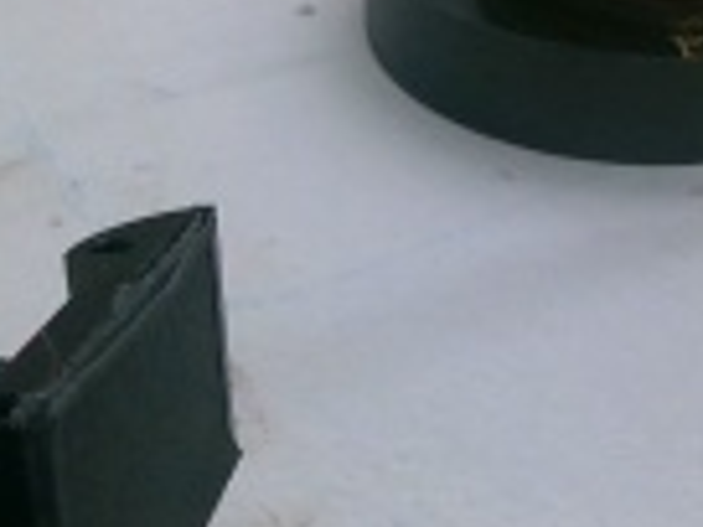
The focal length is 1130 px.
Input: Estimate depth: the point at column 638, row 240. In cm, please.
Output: 24.9 cm
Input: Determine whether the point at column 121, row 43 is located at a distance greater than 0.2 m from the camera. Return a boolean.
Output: True
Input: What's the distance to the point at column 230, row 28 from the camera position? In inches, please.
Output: 13.2 in
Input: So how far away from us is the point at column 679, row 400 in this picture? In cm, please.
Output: 21.1 cm
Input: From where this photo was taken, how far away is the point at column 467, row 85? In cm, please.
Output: 27.9 cm
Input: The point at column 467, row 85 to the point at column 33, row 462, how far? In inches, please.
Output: 8.7 in
